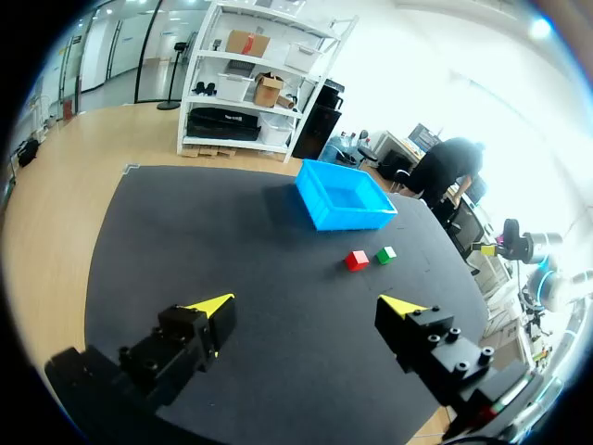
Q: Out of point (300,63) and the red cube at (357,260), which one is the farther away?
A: point (300,63)
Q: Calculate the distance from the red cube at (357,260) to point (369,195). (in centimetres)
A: approx. 25.9 centimeters
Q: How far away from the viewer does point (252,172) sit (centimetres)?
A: approx. 45.2 centimeters
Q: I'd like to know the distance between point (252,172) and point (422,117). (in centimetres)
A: approx. 318.3 centimeters
